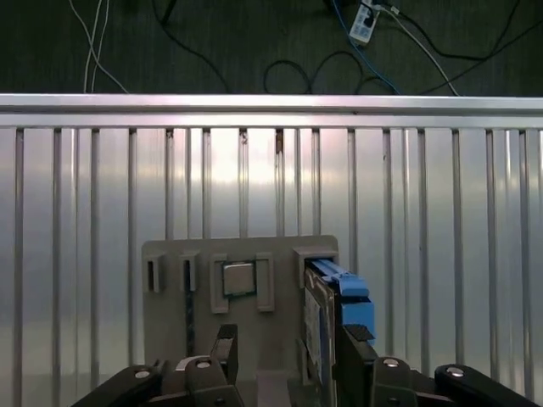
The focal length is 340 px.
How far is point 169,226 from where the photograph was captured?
0.366 meters

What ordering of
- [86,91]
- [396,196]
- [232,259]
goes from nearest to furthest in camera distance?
[232,259]
[396,196]
[86,91]

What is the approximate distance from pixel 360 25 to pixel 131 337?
1.281m

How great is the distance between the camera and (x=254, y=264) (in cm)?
35.2

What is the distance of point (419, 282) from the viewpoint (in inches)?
14.67

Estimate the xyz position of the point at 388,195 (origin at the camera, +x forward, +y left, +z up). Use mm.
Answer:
(379, -134, 13)

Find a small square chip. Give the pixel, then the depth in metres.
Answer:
(238, 278), 0.346 metres

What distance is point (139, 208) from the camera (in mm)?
362

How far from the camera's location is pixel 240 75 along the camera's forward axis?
4.019 feet

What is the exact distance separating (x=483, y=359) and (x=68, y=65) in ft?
4.765

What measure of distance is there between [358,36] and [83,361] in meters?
1.290

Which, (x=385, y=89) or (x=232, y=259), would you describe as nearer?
(x=232, y=259)

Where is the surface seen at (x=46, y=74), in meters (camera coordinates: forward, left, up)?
(1.205, 0.809, 0.483)

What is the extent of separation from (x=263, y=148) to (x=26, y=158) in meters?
0.255

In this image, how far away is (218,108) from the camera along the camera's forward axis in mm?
371

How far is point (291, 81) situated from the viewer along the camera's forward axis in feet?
4.038

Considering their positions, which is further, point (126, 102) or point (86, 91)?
point (86, 91)

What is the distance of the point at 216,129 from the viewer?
0.368 meters
